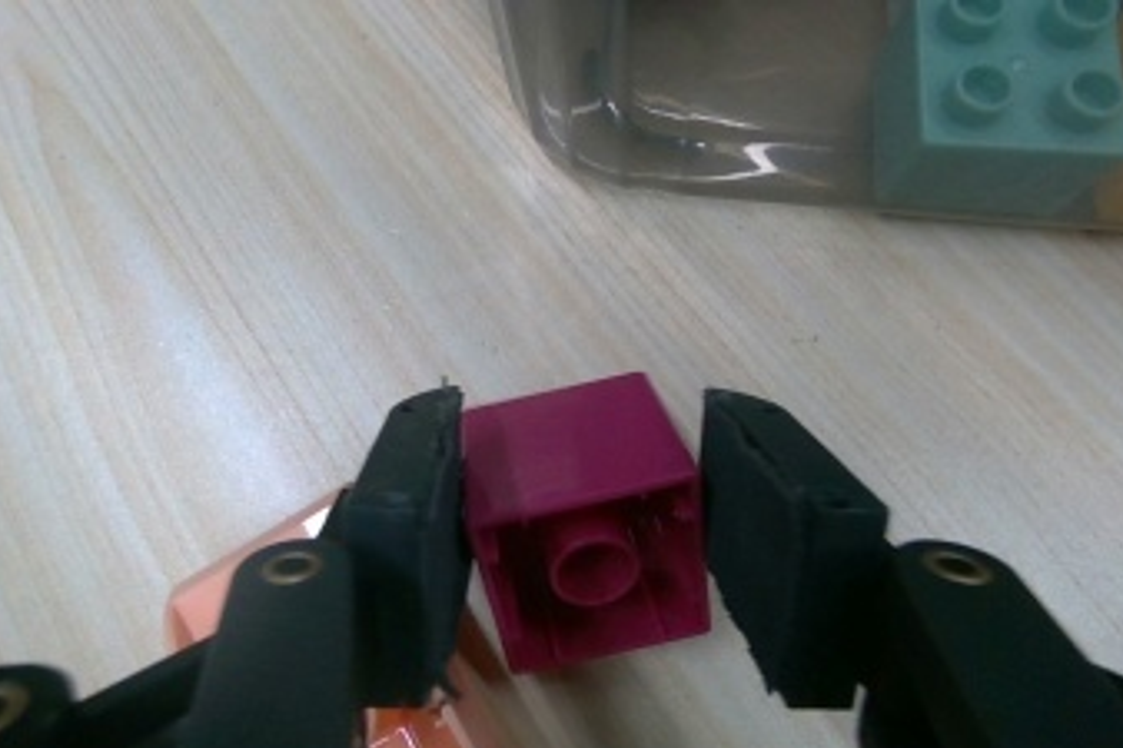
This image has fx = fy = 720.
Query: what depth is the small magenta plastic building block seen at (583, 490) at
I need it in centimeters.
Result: Somewhere near 8.3 centimeters.
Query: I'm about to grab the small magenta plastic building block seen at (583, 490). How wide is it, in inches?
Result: Somewhere near 1.0 inches.
